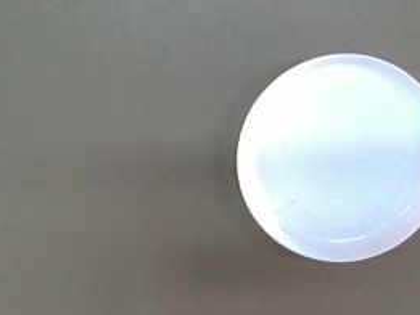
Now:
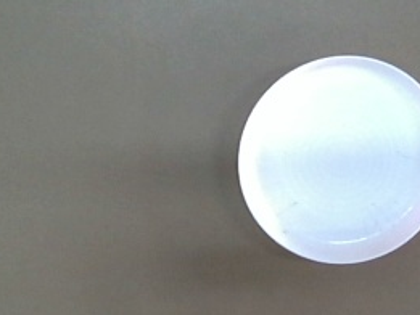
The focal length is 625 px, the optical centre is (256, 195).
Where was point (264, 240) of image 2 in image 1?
[263, 238]
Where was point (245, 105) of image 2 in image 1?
[243, 103]
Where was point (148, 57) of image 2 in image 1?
[147, 55]
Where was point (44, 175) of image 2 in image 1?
[42, 174]
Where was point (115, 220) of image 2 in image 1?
[113, 219]
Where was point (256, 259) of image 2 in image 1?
[255, 258]
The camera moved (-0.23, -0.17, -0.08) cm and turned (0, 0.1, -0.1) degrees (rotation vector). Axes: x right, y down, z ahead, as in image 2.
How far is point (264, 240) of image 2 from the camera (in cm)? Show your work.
In image 1: (263, 238)
Lens distortion: small
Without the rotation = (263, 238) rotated by (0, -0.1, 0.1) degrees = (262, 238)
Shift in x = 262 - 264 = -2 px, too small to triangulate
Depth ~ 58.1 cm
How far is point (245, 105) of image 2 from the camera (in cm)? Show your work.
In image 1: (243, 103)
Lens distortion: small
Without the rotation = (243, 103) rotated by (0, -0.1, 0.1) degrees = (242, 103)
Shift in x = 242 - 245 = -3 px, too small to triangulate
Depth ~ 55.2 cm
